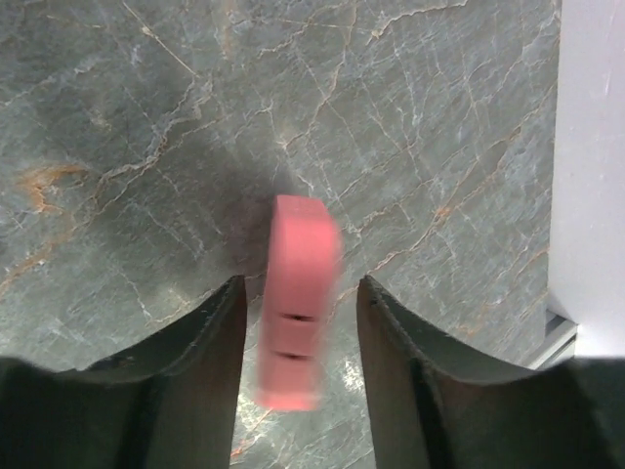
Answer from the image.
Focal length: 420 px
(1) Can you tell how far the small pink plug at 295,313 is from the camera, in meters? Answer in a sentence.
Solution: The small pink plug at 295,313 lies at roughly 0.137 m from the camera.
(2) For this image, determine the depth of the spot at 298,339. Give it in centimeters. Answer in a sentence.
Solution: The camera is separated from the spot at 298,339 by 13.9 cm.
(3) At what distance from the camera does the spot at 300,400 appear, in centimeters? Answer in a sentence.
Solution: The z-distance from the camera to the spot at 300,400 is 14.9 cm.
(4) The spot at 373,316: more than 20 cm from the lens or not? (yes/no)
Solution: No
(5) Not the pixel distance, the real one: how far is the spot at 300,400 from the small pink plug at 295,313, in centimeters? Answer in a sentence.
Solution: A string stretched from the spot at 300,400 to the small pink plug at 295,313 would measure 3.5 cm.
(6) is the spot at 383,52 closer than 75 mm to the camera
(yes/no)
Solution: No
